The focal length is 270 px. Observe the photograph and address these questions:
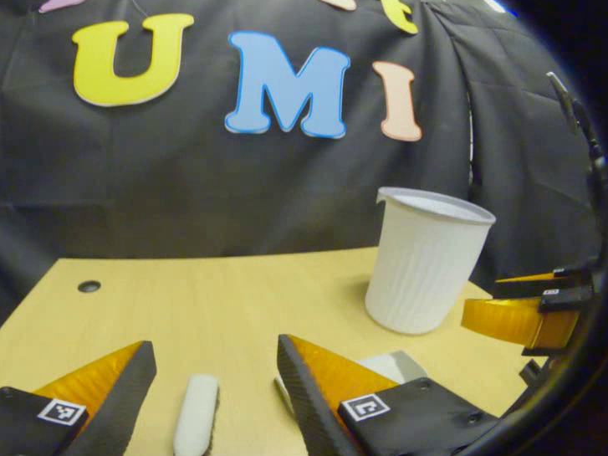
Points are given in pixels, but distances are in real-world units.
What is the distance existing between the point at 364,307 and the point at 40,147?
96.8 centimetres

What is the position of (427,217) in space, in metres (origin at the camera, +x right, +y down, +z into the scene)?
(0.215, -0.017, 0.423)

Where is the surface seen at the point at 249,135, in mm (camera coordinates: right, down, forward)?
(-134, -286, 675)

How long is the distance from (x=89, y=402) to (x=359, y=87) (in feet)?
3.157

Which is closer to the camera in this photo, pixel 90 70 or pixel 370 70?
pixel 90 70

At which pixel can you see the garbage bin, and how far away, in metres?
(424, 263), 0.444 metres

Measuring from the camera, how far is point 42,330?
0.898ft

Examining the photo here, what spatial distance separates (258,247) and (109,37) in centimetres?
85.0

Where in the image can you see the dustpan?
(390, 365)

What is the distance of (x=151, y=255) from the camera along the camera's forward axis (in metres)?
0.653

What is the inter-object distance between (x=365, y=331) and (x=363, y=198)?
51.3cm

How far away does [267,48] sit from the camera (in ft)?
2.022

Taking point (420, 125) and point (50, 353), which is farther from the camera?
point (420, 125)

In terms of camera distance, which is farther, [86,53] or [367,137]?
[367,137]

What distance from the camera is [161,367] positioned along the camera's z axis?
31.4 cm

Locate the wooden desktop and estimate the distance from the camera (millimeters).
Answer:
[181,311], 467 millimeters

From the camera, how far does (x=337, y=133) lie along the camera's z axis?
0.767m

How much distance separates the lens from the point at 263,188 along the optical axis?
73.5 cm

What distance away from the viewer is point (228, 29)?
0.553 metres

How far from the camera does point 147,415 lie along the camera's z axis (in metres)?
0.220

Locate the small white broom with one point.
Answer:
(190,430)
